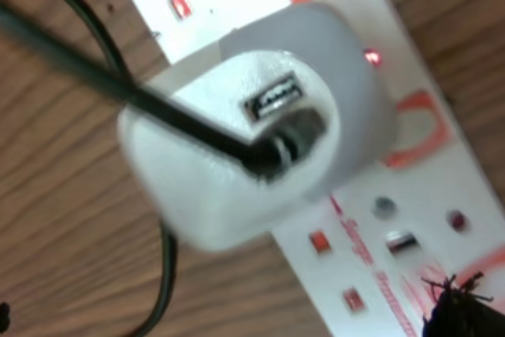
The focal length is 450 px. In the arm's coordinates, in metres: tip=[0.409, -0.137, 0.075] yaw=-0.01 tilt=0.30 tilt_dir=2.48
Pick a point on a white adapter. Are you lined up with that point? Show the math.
White adapter: pixel (284, 70)
Going straight down, the gripper lands at: (239, 250)
Offset right in the picture ≈ 0.011 m
Offset up in the picture ≈ 0.048 m
Picture right, in the arm's axes = (cos(yaw), sin(yaw)) = (cos(-0.01), sin(-0.01)) = (1.000, -0.010)
Picture up, in the arm's axes = (-sin(yaw), cos(yaw)) = (0.010, 1.000)
Move = offset right × picture right + offset up × picture up = 0.011 × (1.000, -0.010) + 0.048 × (0.010, 1.000) = (0.011, 0.048) m
Goal = tip + move = (0.409, -0.137) + (0.011, 0.048) = (0.420, -0.089) m
Length of the move = √(0.011² + 0.048²) = 0.049 m
Lined up (within 0.02 m)? 0.049 ≥ 0.02, so no
